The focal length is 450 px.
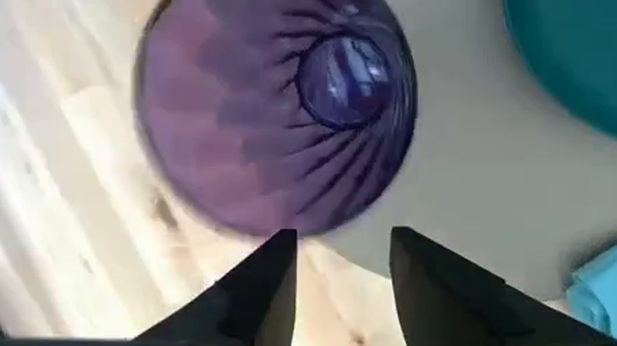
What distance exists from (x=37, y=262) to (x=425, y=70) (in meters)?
0.35

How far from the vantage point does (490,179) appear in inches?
10.96

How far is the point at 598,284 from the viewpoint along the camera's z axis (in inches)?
10.42

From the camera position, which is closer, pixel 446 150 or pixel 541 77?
pixel 541 77

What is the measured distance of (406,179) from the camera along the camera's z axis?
0.954ft

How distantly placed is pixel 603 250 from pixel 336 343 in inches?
7.53

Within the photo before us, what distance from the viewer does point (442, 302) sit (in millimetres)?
76

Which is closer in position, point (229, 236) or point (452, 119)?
point (452, 119)

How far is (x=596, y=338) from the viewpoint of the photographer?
57mm

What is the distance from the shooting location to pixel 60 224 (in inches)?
14.47

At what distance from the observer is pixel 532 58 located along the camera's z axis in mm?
242

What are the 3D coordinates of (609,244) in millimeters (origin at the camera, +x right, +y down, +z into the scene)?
(185, 44, 272)

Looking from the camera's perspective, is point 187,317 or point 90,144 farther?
point 90,144

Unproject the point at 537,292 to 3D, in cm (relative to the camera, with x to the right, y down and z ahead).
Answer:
(14.9, 7.8, 29.0)

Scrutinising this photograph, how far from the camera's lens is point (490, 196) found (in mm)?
281

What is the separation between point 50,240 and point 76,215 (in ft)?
0.13

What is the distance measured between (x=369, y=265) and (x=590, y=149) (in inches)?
6.09

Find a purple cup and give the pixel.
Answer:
(278,91)
